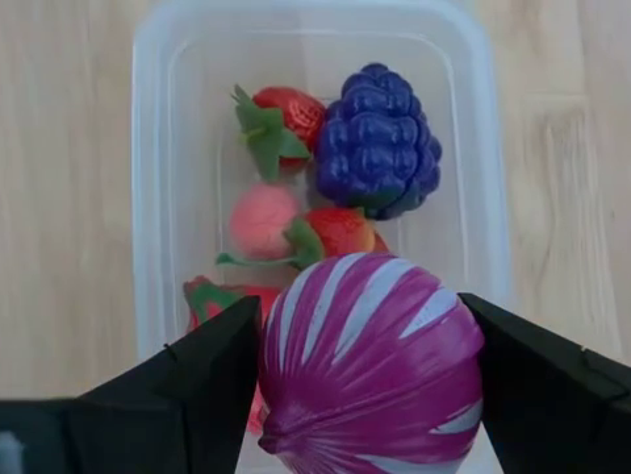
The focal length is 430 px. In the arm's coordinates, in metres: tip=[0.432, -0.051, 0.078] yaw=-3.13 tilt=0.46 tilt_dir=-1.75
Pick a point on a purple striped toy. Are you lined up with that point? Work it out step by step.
Purple striped toy: pixel (370, 354)
Spot straight below the gripper: (357, 313)
Offset right in the picture ≈ -0.003 m
Offset up in the picture ≈ -0.006 m
Picture right, in the arm's axes = (cos(yaw), sin(yaw)) = (cos(-3.13), sin(-3.13)) = (-1.000, -0.012)
Picture up, in the arm's axes = (-sin(yaw), cos(yaw)) = (0.012, -1.000)
Move = offset right × picture right + offset up × picture up = -0.003 × (-1.000, -0.012) + (-0.006) × (0.012, -1.000) = (0.003, 0.006) m
Target = tip + move = (0.432, -0.051) + (0.003, 0.006) = (0.435, -0.045) m
Length of the move = √(0.003² + 0.006²) = 0.007 m
Lined up (within 0.02 m)? 0.007 < 0.02, so yes
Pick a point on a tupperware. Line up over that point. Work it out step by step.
Tupperware: pixel (151, 157)
Spot straight below the gripper: (357, 313)
Offset right in the picture ≈ -0.075 m
Offset up in the picture ≈ 0.061 m
Picture right, in the arm's axes = (cos(yaw), sin(yaw)) = (cos(-3.13), sin(-3.13)) = (-1.000, -0.012)
Picture up, in the arm's axes = (-sin(yaw), cos(yaw)) = (0.012, -1.000)
Move = offset right × picture right + offset up × picture up = -0.075 × (-1.000, -0.012) + 0.061 × (0.012, -1.000) = (0.076, -0.060) m
Target = tip + move = (0.432, -0.051) + (0.076, -0.060) = (0.508, -0.111) m
Length of the move = √(0.076² + (-0.060)²) = 0.097 m
Lined up already (within 0.02 m)? 0.097 ≥ 0.02, so no
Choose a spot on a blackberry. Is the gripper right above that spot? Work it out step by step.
Blackberry: pixel (376, 140)
Spot straight below the gripper: (357, 313)
Offset right in the picture ≈ 0.015 m
Offset up in the picture ≈ 0.058 m
Picture right, in the arm's axes = (cos(yaw), sin(yaw)) = (cos(-3.13), sin(-3.13)) = (-1.000, -0.012)
Picture up, in the arm's axes = (-sin(yaw), cos(yaw)) = (0.012, -1.000)
Move = offset right × picture right + offset up × picture up = 0.015 × (-1.000, -0.012) + 0.058 × (0.012, -1.000) = (-0.014, -0.058) m
Target = tip + move = (0.432, -0.051) + (-0.014, -0.058) = (0.418, -0.109) m
Length of the move = √((-0.014)² + (-0.058)²) = 0.060 m
Lined up (within 0.02 m)? 0.060 ≥ 0.02, so no
